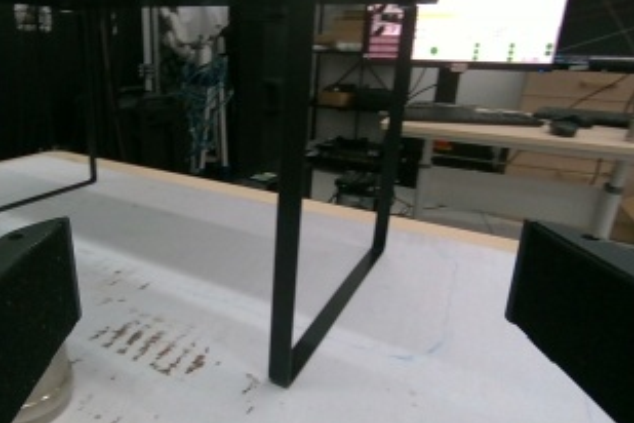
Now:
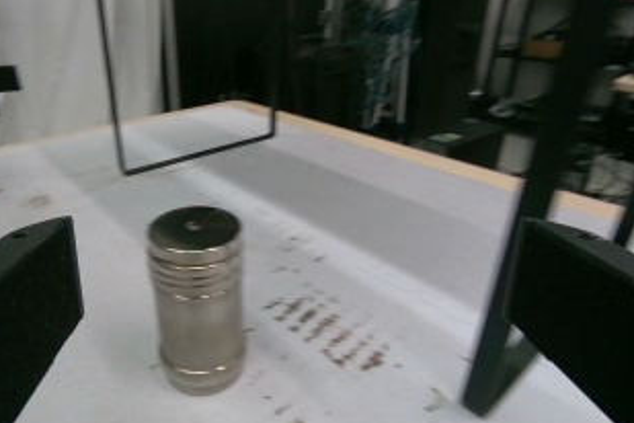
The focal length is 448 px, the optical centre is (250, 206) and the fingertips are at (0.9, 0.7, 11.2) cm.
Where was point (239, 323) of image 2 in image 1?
[66, 355]
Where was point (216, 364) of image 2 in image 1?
[42, 393]
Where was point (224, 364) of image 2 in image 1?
[50, 392]
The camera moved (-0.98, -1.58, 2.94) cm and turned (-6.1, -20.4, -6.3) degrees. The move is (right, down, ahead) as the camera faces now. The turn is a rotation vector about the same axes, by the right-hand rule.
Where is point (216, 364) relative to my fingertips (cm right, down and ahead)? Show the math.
In image 1: (42, 393)
Lens distortion: small
Without the rotation = (42, 393) rotated by (6.1, 20.4, 6.3) degrees = (204, 312)
Shift in y = 312 - 364 = -52 px
Pixels from centre = 312 - 206 = 106 px
Depth = (focal length * move down - pixels from centre * move ahead) / shift = (448 * (-1.58) - 106 * 2.94) / (-52) = (-707.84 - 311.64) / (-52) = -1019.48 / (-52) = 19.6 cm
Right of the camera = (x - centre x) * depth / focal length = (216 - 250) * 19.6 / 448 = -1.5 cm
Down from the camera = (y - centre y) * depth / focal length = (364 - 206) * 19.6 / 448 = 6.9 cm
Offset = (right, down, depth) - fingertips = (-1.5, 6.9, 19.6) - (0.9, 0.7, 11.2) = (-2.4, 6.2, 8.4) cm
Would the fingertips close on that exact spot? no
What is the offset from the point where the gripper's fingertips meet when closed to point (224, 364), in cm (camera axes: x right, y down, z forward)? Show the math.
In image 1: (50, 392)
Lens distortion: small
Without the rotation = (50, 392) rotated by (6.1, 20.4, 6.3) degrees = (211, 312)
Shift in y = 312 - 364 = -52 px
Pixels from centre = 312 - 206 = 106 px
Depth = (focal length * move down - pixels from centre * move ahead) / shift = (448 * (-1.58) - 106 * 2.94) / (-52) = (-707.84 - 311.64) / (-52) = -1019.48 / (-52) = 19.6 cm
Right of the camera = (x - centre x) * depth / focal length = (224 - 250) * 19.6 / 448 = -1.1 cm
Down from the camera = (y - centre y) * depth / focal length = (364 - 206) * 19.6 / 448 = 6.9 cm
Offset = (right, down, depth) - fingertips = (-1.1, 6.9, 19.6) - (0.9, 0.7, 11.2) = (-2.0, 6.2, 8.4) cm
Would the fingertips close on that exact spot? no
